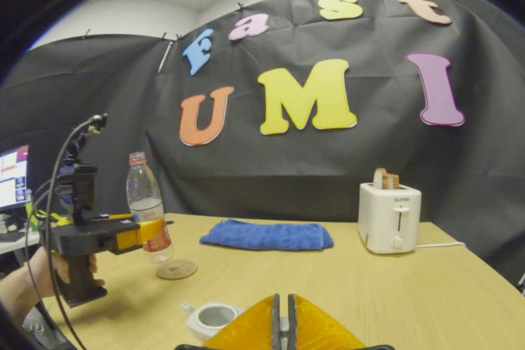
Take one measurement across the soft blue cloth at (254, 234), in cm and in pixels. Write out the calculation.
Actual span ≈ 34.1 cm
Opposite edges: (208, 232), (332, 239)
Span in the image = sqrt((332 - 208)^2 + (239 - 232)^2) = 124 px
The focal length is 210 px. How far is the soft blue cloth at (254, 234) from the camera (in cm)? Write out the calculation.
Depth = focal length * actual span / span in the image = 210 * 34.1 / 124 = 57.8 cm
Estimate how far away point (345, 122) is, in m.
0.62
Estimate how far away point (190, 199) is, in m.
0.91
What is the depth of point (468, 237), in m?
0.52
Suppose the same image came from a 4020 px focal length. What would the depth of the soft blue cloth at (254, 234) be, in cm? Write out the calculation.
Depth = focal length * actual span / span in the image = 4020 * 34.1 / 124 = 1105.5 cm
